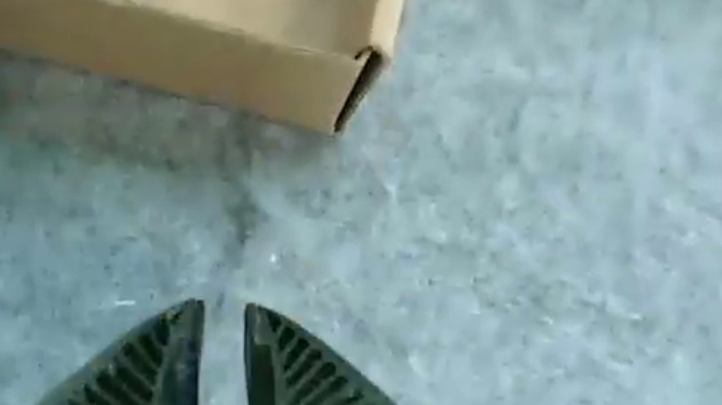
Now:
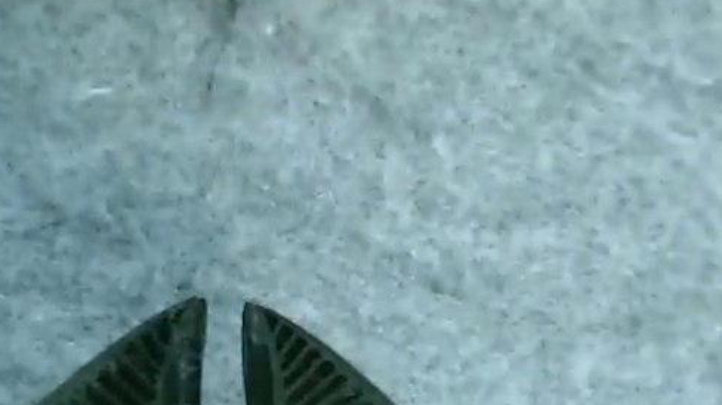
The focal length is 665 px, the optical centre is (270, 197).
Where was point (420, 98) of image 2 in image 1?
[399, 322]
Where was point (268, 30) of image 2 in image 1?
[272, 259]
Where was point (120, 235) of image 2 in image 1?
out of view
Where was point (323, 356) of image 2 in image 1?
on the gripper
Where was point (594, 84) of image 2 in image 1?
[544, 318]
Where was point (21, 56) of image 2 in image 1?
[60, 271]
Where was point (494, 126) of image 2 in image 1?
[462, 350]
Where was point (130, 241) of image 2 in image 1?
out of view
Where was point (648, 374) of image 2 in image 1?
out of view
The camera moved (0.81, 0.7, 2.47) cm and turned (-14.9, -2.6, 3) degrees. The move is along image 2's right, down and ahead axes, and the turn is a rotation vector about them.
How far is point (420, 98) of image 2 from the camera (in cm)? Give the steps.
Match in image 1: (399, 322)
Lens distortion: small
Without the rotation = (399, 322) rotated by (14.9, 2.6, -3) degrees = (431, 140)
Parallax in y = 140 - 98 = 42 px
Pixels from centre = 140 - 197 = -57 px
Depth = (focal length * move down - pixels from centre * move ahead) / parallax = (665 * 0.7 - (-57) * 2.47) / 42 = (465.5 - (-140.79)) / 42 = 606.29 / 42 = 14.4 cm
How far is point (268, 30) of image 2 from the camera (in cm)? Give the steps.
Match in image 1: (272, 259)
Lens distortion: small
Without the rotation = (272, 259) rotated by (14.9, 2.6, -3) degrees = (301, 84)
Parallax in y = 84 - 30 = 54 px
Pixels from centre = 84 - 197 = -113 px
Depth = (focal length * move down - pixels from centre * move ahead) / parallax = (665 * 0.7 - (-113) * 2.47) / 54 = (465.5 - (-279.11)) / 54 = 744.61 / 54 = 13.8 cm
